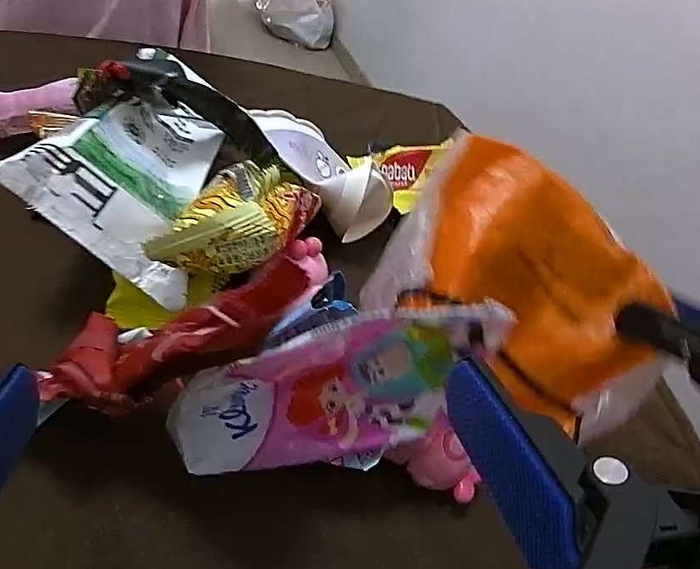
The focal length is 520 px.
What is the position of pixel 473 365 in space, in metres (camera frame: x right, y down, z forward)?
(0.028, 0.018, 0.112)

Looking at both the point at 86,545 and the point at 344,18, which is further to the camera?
the point at 344,18

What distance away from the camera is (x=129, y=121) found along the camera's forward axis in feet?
0.65

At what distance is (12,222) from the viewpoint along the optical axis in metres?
0.20

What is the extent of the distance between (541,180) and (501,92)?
969 millimetres

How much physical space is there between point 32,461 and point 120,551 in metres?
0.04

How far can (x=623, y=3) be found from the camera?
737mm

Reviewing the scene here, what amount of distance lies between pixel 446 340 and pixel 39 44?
14.42 inches

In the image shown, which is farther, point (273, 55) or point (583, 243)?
point (273, 55)

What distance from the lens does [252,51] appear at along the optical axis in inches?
61.43

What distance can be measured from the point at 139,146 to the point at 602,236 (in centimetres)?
20.9

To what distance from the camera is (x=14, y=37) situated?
0.31m

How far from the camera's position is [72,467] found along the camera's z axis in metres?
0.15

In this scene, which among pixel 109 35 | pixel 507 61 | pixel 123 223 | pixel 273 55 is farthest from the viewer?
pixel 273 55

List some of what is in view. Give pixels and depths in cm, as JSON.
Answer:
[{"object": "white-and-green snack packet", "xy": [111, 176], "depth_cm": 17.4}, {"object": "pink cartoon-printed wrapper", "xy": [320, 397], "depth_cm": 16.1}, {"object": "crumpled red foil wrapper", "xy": [161, 345], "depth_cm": 13.4}]

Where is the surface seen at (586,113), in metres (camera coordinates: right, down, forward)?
(0.462, -0.301, 0.872)

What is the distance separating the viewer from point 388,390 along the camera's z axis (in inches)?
6.56

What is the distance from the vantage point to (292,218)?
0.20 meters
